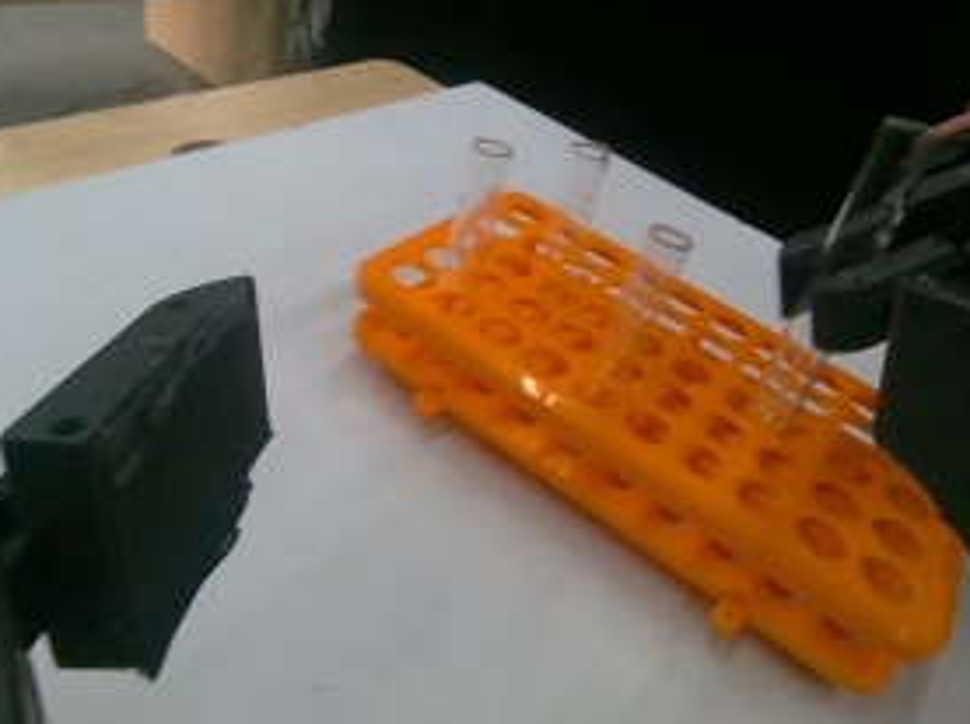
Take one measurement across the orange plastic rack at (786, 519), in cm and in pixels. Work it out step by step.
True size ≈ 24.2 cm
Opposite edges: (418, 234), (949, 623)
Size in the image = √((949 - 418)² + (623 - 234)²) = 658 px
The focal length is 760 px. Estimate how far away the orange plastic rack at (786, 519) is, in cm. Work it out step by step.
Distance from the camera = focal length × true size / size in the image = 760 × 24.2 / 658 = 28.0 cm
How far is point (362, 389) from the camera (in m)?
0.325
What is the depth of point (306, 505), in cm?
27.4
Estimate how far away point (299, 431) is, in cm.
29.9
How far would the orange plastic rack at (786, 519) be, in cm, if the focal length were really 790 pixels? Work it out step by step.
Distance from the camera = focal length × true size / size in the image = 790 × 24.2 / 658 = 29.1 cm
